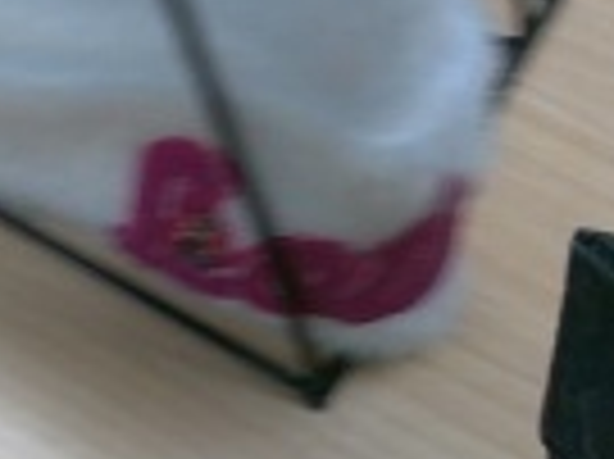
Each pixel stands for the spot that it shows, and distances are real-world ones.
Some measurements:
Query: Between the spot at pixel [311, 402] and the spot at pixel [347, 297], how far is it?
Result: 3 cm
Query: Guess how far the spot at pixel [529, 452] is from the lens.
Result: 22 cm from the camera.
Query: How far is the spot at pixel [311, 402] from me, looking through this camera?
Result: 22 cm, roughly.
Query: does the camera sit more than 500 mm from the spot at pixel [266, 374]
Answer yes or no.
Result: No
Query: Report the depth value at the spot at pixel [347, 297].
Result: The camera is 20 cm from the spot at pixel [347, 297].
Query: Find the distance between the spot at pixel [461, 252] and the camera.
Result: The spot at pixel [461, 252] sits about 25 cm away.
